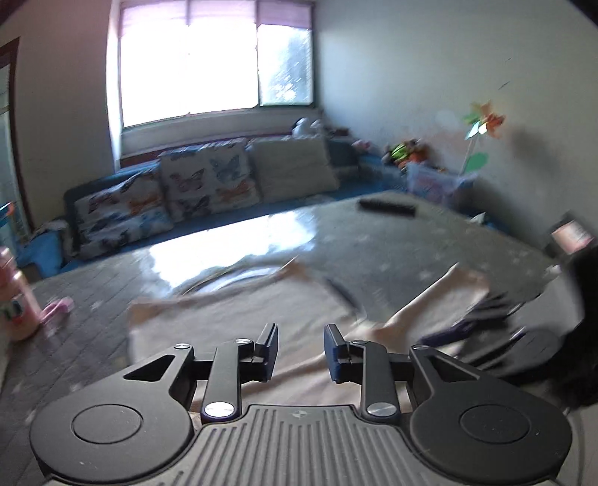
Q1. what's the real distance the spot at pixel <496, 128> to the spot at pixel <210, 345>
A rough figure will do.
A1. 1.8 m

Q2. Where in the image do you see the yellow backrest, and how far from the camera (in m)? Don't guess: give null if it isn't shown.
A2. null

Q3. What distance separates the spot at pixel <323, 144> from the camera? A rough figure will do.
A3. 2.0 m

